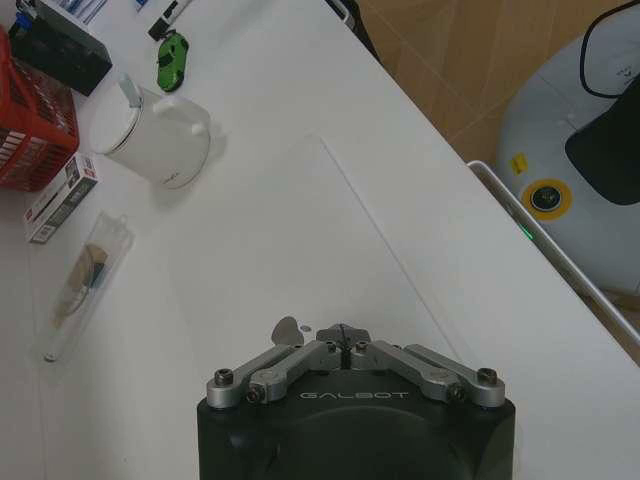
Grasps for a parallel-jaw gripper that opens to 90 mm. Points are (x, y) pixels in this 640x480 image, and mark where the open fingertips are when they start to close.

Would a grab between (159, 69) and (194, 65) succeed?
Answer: Yes

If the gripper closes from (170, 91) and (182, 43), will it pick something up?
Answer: No

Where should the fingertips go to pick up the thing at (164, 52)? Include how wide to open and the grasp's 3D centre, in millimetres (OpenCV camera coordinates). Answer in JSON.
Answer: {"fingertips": [[155, 81], [193, 66]], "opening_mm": 75, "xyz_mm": [-200, -231, 529]}

